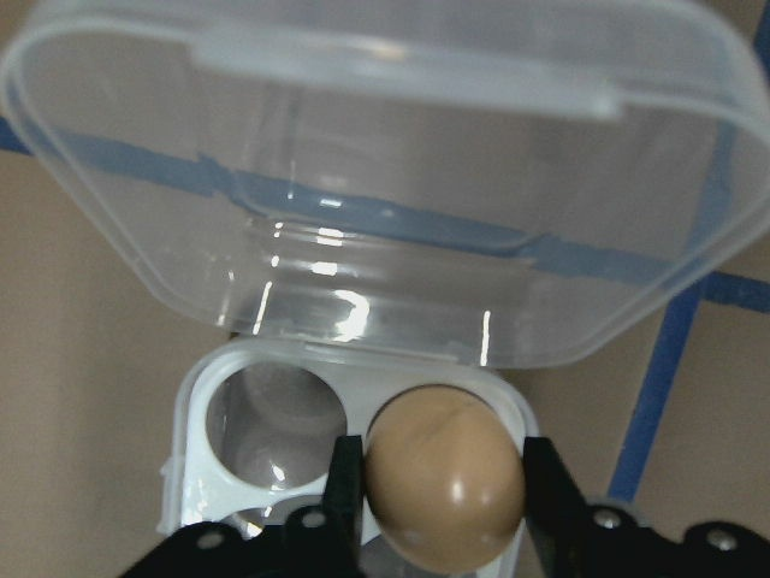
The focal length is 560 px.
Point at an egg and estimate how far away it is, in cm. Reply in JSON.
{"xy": [442, 464], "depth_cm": 12.8}
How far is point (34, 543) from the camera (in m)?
0.199
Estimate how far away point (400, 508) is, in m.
0.128
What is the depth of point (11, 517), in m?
0.197
